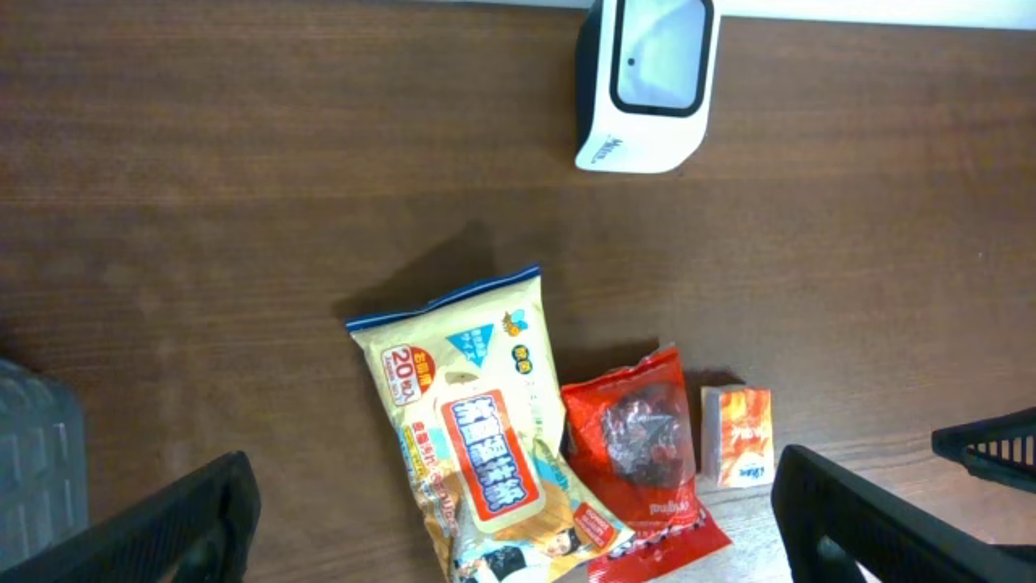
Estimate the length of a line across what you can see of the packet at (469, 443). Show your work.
Physical size ≈ 11.1 cm
Edges: (406, 466), (562, 411)
Size in pixels = √((562 - 406)² + (466 - 411)²) = 165 px
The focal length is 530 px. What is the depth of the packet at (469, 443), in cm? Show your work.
Depth = focal length × physical size / size in pixels = 530 × 11.1 / 165 = 35.7 cm
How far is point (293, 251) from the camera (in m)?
0.371
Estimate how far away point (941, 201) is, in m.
0.522
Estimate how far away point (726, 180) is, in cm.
46.2
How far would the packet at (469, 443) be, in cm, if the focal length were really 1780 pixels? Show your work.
Depth = focal length × physical size / size in pixels = 1780 × 11.1 / 165 = 119.7 cm
